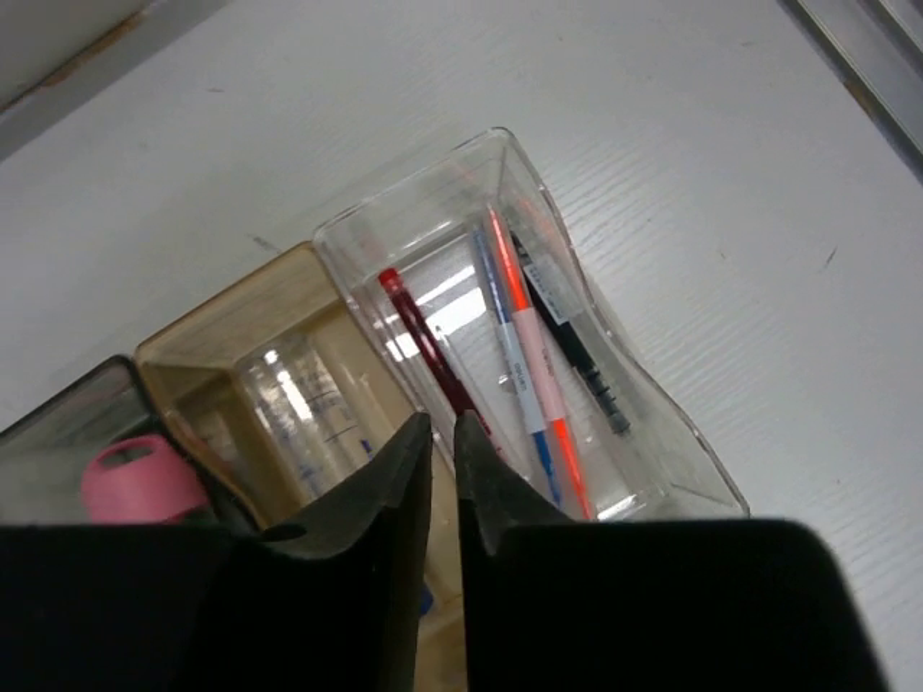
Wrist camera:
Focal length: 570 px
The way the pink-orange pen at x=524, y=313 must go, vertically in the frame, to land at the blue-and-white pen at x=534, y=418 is down.
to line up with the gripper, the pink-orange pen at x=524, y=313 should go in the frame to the left.
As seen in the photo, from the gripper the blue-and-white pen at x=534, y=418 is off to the right.
